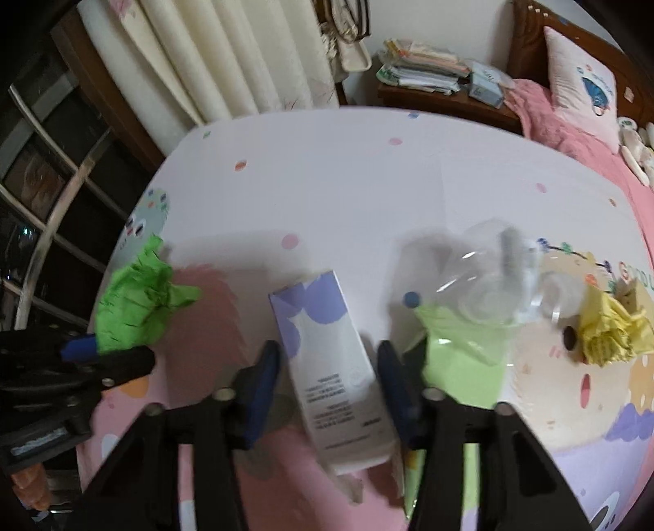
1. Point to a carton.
(327, 368)
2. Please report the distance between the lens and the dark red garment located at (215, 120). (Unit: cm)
dark red garment not visible
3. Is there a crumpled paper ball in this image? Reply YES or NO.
YES
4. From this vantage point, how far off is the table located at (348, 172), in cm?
approximately 18.9 centimetres
